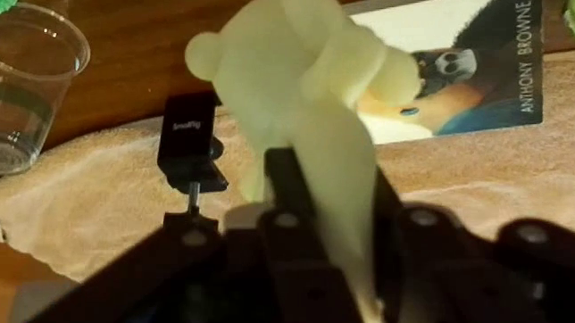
1. At what distance from the camera does the surface at (x=530, y=45) appear?
471 mm
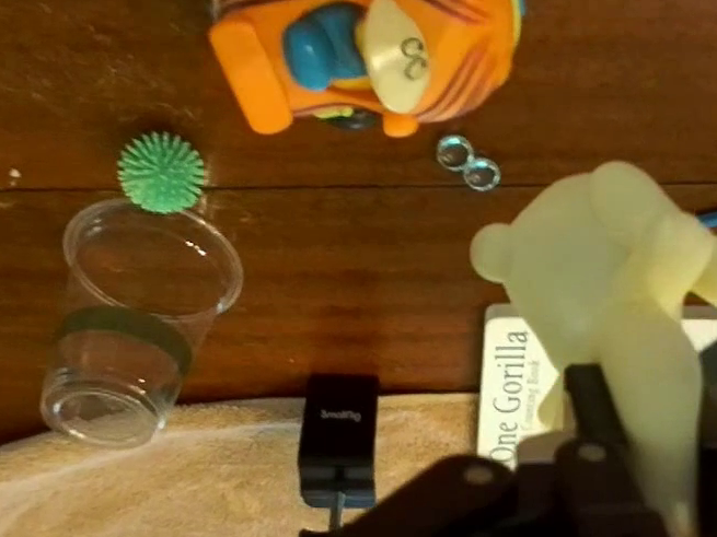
2. At what distance from the camera does the surface at (x=247, y=154) appear?
425 mm
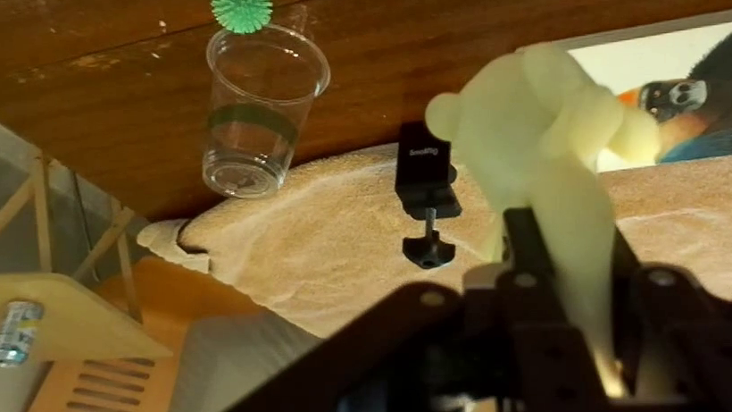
3. At what distance from the camera does the surface at (x=72, y=110) appear?
607 mm
